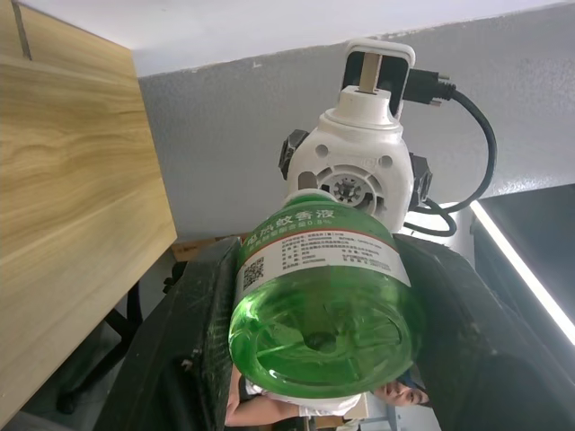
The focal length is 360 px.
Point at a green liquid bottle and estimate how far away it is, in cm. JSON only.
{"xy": [326, 325], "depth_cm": 7.2}
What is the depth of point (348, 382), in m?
0.081
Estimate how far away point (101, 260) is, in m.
0.359
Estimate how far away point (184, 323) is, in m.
0.061
